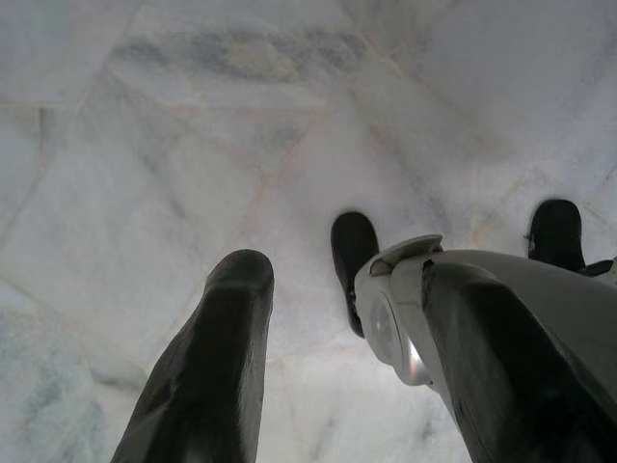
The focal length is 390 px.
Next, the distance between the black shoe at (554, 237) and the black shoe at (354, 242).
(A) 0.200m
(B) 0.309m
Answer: B
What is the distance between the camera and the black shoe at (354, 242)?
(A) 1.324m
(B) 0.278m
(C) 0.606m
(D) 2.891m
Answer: C
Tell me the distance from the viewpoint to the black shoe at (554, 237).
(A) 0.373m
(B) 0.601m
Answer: B
